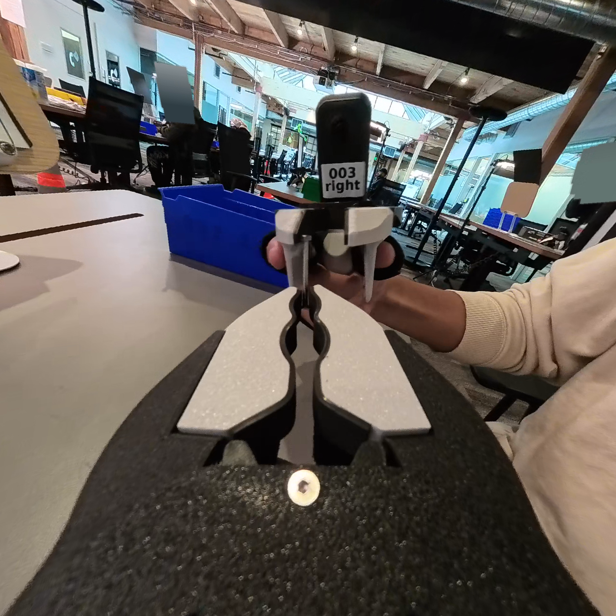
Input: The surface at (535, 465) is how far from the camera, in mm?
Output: 296 mm
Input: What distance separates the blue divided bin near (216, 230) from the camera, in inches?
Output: 15.9 in
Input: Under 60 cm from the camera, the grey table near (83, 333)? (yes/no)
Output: Yes
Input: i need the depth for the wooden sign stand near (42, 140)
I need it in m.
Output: 0.291 m
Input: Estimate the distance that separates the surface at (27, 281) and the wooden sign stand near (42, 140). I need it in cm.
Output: 16.0 cm
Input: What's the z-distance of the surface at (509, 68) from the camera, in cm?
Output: 319.0 cm
